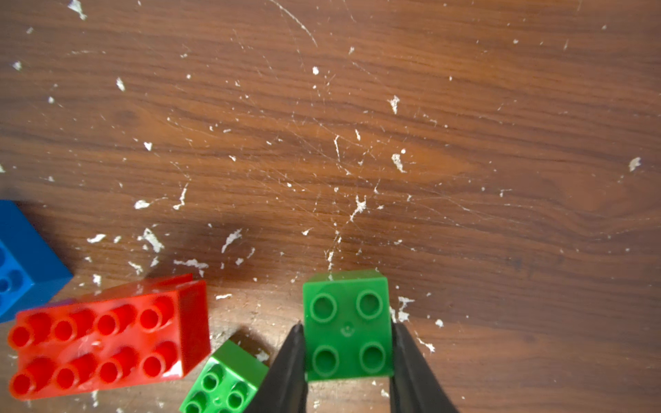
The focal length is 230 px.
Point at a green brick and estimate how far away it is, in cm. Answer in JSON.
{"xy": [345, 300], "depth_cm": 8.5}
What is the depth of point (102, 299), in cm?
9.8
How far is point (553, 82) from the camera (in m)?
0.16
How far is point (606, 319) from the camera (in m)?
0.15
